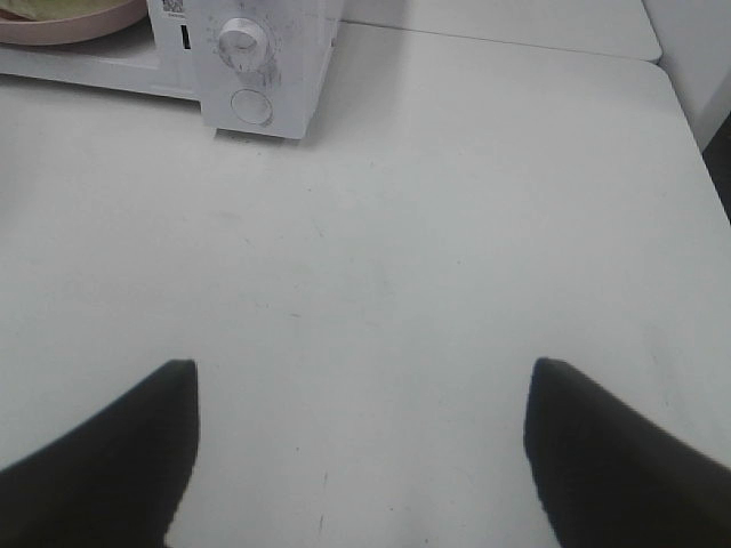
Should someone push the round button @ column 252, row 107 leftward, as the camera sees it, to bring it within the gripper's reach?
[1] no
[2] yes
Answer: [1] no
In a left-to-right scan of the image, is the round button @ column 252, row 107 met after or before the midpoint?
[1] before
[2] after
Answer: [1] before
